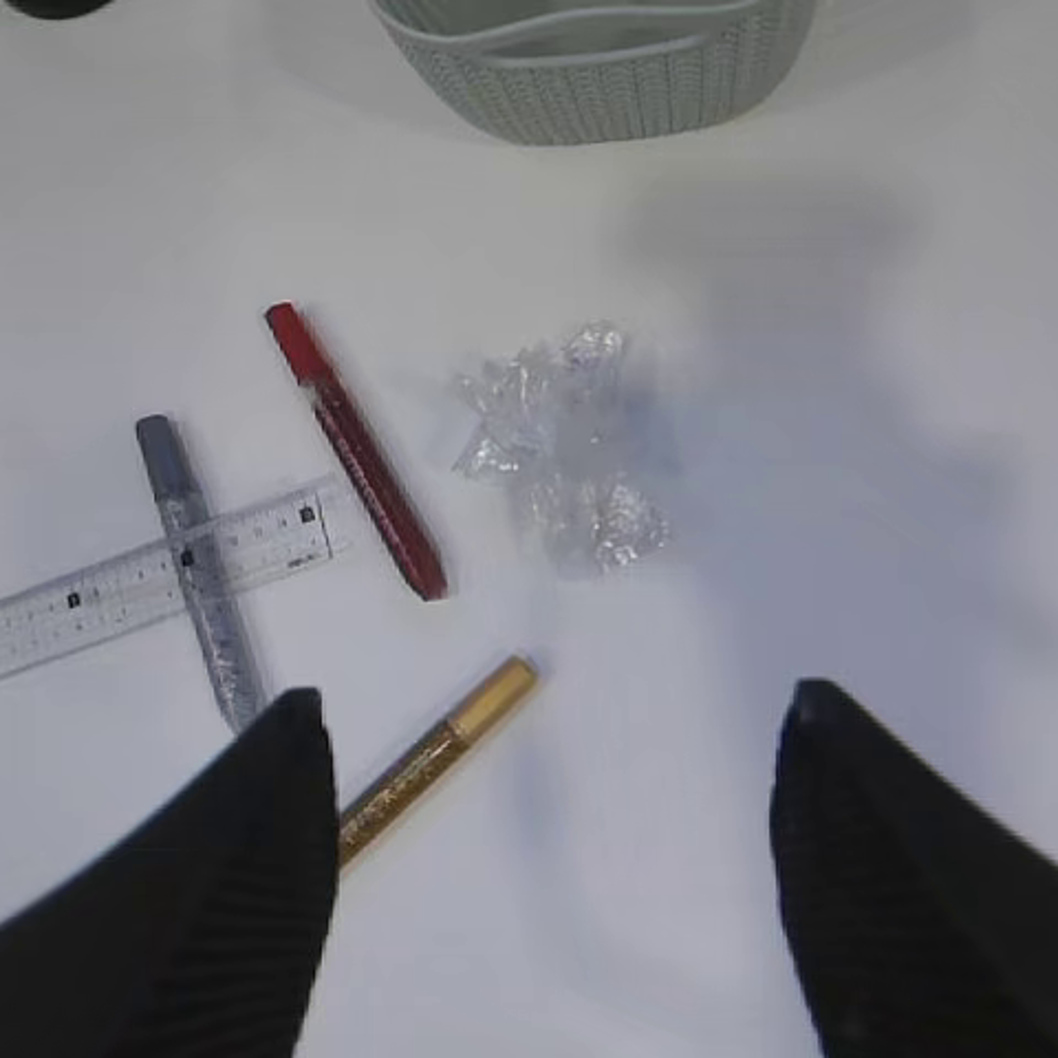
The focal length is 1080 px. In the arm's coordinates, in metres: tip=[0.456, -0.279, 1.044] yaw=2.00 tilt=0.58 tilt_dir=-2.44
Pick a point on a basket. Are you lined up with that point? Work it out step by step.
Basket: pixel (538, 71)
Going straight down, the gripper lands at: (662, 655)
Offset right in the picture ≈ -0.034 m
Offset up in the picture ≈ 0.185 m
Picture right, in the arm's axes = (cos(yaw), sin(yaw)) = (cos(2.00), sin(2.00)) = (-0.416, 0.909)
Picture up, in the arm's axes = (-sin(yaw), cos(yaw)) = (-0.909, -0.416)
Move = offset right × picture right + offset up × picture up = -0.034 × (-0.416, 0.909) + 0.185 × (-0.909, -0.416) = (-0.154, -0.108) m
New position = tip + move = (0.456, -0.279) + (-0.154, -0.108) = (0.302, -0.387) m
Length of the move = √((-0.154)² + (-0.108)²) = 0.188 m
Lined up (within 0.02 m)? 0.188 ≥ 0.02, so no
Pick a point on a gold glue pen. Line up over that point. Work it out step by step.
Gold glue pen: pixel (508, 684)
Going straight down, the gripper lands at: (662, 655)
Offset right in the picture ≈ -0.053 m
Offset up in the picture ≈ -0.010 m
Picture right, in the arm's axes = (cos(yaw), sin(yaw)) = (cos(2.00), sin(2.00)) = (-0.416, 0.909)
Picture up, in the arm's axes = (-sin(yaw), cos(yaw)) = (-0.909, -0.416)
Move = offset right × picture right + offset up × picture up = -0.053 × (-0.416, 0.909) + (-0.010) × (-0.909, -0.416) = (0.031, -0.044) m
New position = tip + move = (0.456, -0.279) + (0.031, -0.044) = (0.487, -0.323) m
Length of the move = √(0.031² + (-0.044)²) = 0.054 m
Lined up before moving (within 0.02 m)? 0.054 ≥ 0.02, so no
